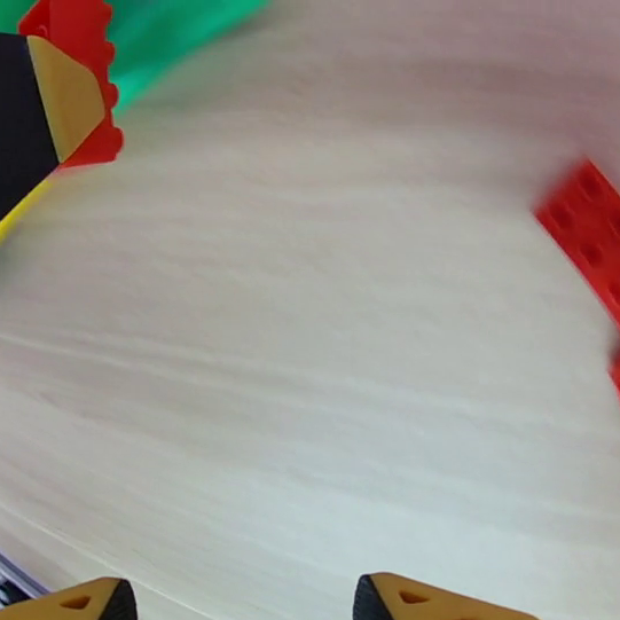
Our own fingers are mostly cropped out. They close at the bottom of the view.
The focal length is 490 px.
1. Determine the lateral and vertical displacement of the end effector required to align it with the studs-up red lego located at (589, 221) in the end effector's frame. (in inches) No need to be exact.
It's 5 in right and 3 in up in the gripper's frame.
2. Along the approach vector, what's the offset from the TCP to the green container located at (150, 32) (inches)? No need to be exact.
6 in from the fingertips.
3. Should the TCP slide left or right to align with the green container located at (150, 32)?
Looks like left.
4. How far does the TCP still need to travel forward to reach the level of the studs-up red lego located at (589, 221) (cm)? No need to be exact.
Roughly 7 cm ahead of the tips.
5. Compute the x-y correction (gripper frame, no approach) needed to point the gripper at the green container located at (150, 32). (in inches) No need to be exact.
To center the green container located at (150, 32) on the tool axis, the gripper moves 2 in left and 5 in up.
